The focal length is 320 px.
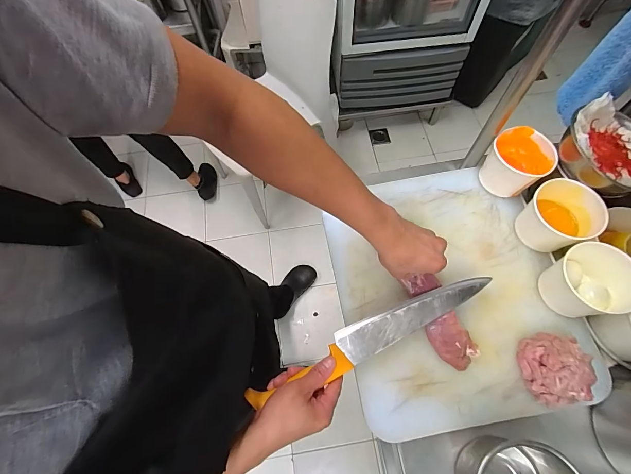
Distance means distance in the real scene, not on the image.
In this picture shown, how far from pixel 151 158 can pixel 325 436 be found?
5.308 ft

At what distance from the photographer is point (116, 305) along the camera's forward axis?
0.232 meters

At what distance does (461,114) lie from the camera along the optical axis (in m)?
1.719

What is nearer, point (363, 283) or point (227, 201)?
point (363, 283)

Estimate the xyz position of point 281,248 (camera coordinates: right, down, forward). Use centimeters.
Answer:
(-15.5, 5.2, 142.9)

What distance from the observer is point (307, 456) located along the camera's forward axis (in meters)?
1.117

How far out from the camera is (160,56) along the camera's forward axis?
21.2cm

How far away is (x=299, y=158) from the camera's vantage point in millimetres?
308

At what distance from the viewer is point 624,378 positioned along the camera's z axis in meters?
0.449

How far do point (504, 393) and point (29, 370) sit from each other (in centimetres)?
50.6

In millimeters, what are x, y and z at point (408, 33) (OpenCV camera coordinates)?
(364, -796, 1240)

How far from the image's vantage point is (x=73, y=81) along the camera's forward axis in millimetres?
178

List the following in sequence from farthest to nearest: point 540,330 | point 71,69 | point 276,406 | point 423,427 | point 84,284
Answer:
1. point 540,330
2. point 423,427
3. point 276,406
4. point 84,284
5. point 71,69

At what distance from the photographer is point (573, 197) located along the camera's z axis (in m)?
0.498

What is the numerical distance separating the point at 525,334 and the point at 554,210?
0.204 metres

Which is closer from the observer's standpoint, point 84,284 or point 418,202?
point 84,284

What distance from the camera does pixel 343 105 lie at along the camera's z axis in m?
1.510

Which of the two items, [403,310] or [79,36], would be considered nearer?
[79,36]

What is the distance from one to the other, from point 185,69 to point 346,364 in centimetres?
37.3

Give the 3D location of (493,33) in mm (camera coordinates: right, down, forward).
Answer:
(787, -899, 1401)

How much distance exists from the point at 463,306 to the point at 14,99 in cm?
53.3

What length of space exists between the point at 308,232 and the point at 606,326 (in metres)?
1.115

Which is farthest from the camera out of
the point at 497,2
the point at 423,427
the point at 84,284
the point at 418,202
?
the point at 497,2
